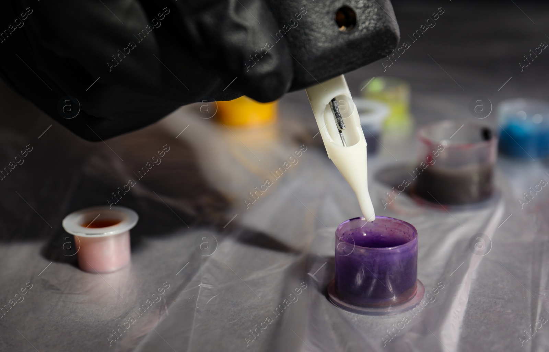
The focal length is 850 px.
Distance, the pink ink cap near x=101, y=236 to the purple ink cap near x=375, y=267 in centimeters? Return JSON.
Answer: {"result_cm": 5.4}
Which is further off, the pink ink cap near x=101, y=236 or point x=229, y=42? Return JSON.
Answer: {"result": "pink ink cap near x=101, y=236"}
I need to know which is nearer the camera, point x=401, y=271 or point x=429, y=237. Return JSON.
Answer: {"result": "point x=401, y=271"}
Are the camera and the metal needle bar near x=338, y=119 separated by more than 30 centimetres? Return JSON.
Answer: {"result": false}
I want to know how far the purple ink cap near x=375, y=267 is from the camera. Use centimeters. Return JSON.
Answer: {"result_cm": 15.3}
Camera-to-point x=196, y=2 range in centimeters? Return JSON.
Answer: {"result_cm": 14.1}
